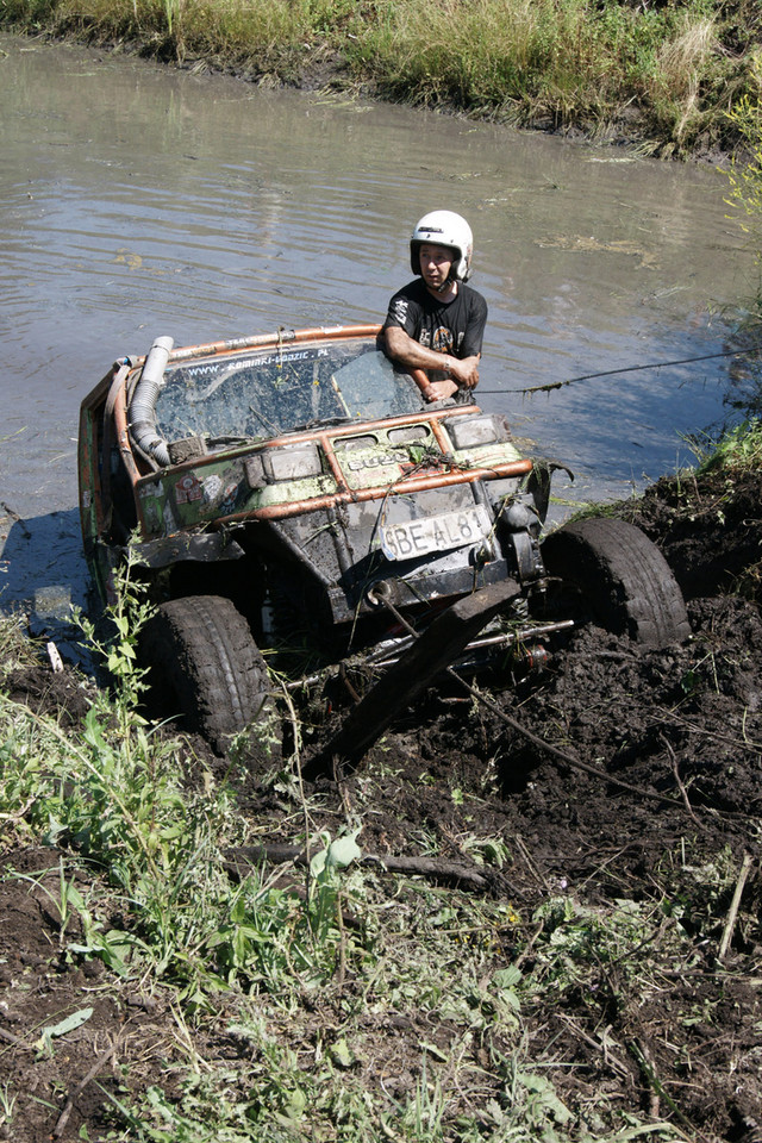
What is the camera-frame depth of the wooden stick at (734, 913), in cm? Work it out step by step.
Opposite edges: (749, 853), (720, 963)
Actual size across the view ≈ 36.9 cm
Apparent size = √((749 − 720)² + (963 − 853)²) = 114 px
Focal length ≈ 1110 px
Distance from the camera = focal length × actual size ÷ apparent size = 1110 × 36.9 ÷ 114 = 359.3 cm
